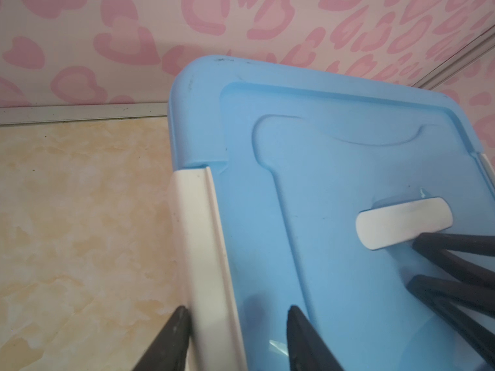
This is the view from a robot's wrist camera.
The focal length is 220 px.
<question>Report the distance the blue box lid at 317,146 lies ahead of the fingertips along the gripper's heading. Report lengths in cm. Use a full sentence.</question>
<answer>The forward offset of the blue box lid at 317,146 from the gripper's fingertips along the approach axis is 8.4 cm.</answer>
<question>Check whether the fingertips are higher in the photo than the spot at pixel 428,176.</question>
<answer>No.</answer>
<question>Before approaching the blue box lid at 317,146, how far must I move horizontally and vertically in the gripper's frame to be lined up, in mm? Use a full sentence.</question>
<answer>The in-plane displacement from the gripper axis to the blue box lid at 317,146 amounts to 57 mm to the right and 48 mm up.</answer>
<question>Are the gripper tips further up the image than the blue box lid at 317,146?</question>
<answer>No.</answer>
